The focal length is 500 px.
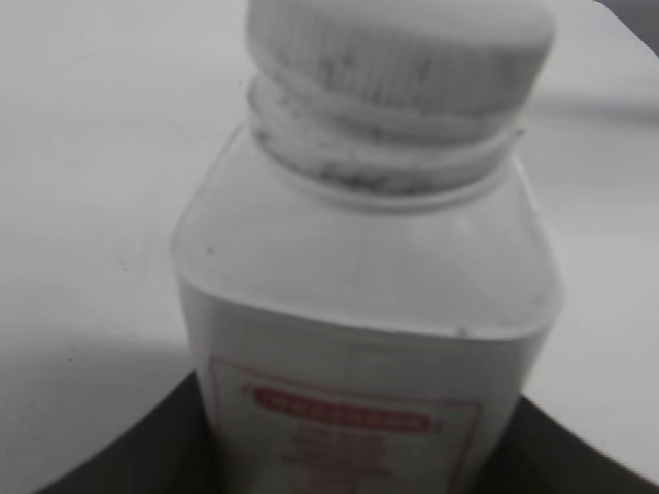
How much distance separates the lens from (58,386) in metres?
0.144

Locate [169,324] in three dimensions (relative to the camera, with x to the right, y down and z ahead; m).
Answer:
(-0.052, 0.031, 0.165)

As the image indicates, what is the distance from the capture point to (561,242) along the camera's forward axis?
0.210 meters

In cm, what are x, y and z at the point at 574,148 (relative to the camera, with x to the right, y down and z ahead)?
(13.0, -4.3, 27.2)

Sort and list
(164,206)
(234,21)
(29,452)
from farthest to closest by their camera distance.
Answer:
(234,21), (164,206), (29,452)

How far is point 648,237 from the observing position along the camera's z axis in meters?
0.216

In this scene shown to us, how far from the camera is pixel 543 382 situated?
15.6 centimetres

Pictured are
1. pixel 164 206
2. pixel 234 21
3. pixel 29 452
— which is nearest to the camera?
pixel 29 452

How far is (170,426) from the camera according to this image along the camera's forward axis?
0.078 meters

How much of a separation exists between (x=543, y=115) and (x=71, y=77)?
0.901 feet

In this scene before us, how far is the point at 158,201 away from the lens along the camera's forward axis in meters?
0.213

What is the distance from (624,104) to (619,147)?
2.46 inches

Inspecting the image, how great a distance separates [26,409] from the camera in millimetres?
138

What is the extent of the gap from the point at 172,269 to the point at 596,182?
200 millimetres

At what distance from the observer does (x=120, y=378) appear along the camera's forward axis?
0.487 feet

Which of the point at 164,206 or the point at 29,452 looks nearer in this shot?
the point at 29,452

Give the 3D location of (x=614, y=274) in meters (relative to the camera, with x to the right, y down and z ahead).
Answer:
(0.109, 0.017, 0.197)

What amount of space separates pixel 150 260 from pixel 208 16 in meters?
0.264

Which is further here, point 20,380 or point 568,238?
point 568,238

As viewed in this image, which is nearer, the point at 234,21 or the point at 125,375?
the point at 125,375

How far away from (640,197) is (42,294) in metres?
0.254

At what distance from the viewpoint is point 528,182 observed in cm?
24.0

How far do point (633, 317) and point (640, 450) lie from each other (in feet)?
0.175
